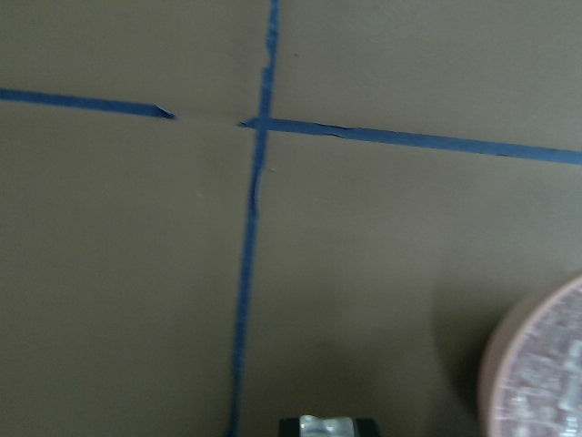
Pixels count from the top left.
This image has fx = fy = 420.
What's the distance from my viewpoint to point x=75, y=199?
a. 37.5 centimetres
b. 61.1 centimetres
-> a
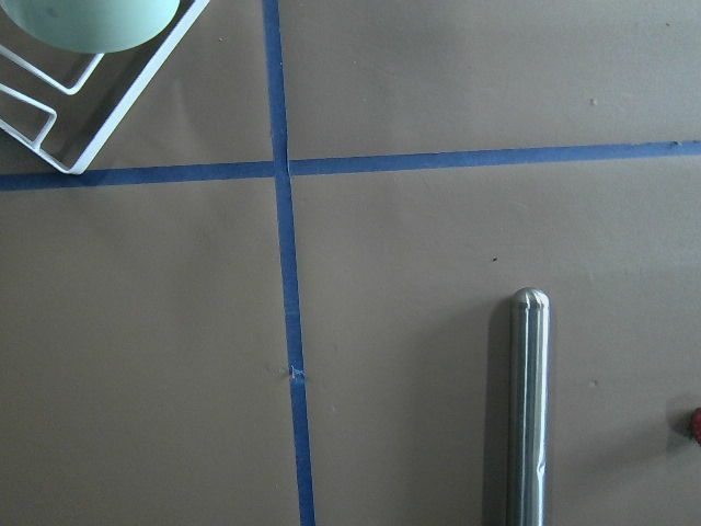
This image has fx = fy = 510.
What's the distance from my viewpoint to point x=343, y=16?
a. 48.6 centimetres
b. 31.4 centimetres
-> b
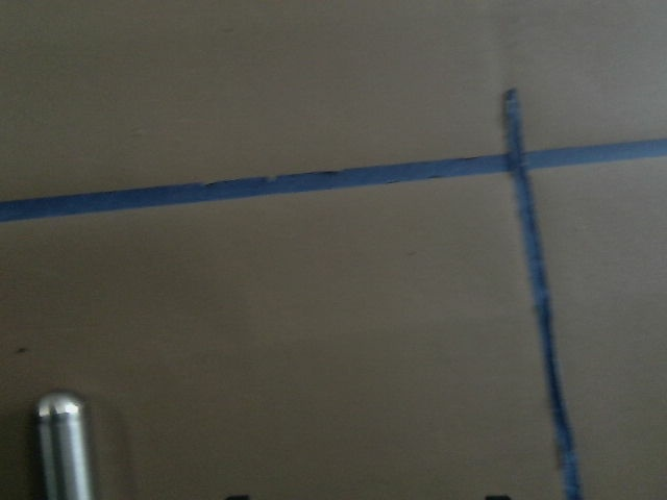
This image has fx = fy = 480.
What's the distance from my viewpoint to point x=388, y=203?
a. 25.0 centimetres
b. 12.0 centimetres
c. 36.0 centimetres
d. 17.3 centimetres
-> a
